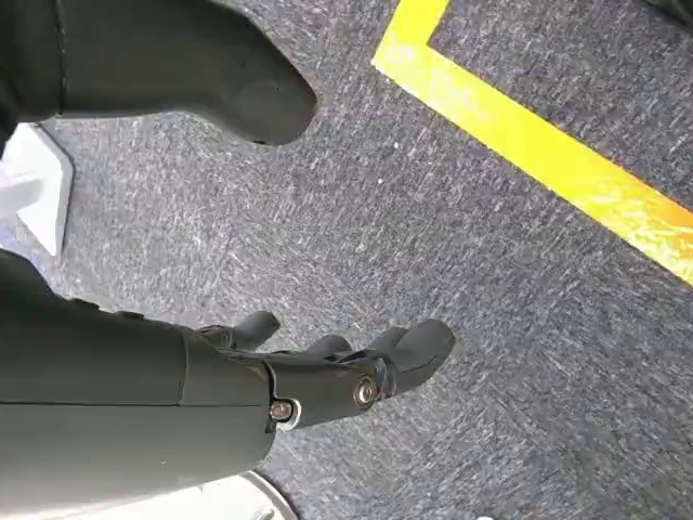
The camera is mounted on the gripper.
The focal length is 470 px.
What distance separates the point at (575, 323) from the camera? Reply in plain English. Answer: Estimated at 23.8 inches.
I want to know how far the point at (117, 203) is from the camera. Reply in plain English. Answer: It's about 42.7 inches away.
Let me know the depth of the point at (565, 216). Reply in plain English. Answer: Estimated at 22.7 inches.
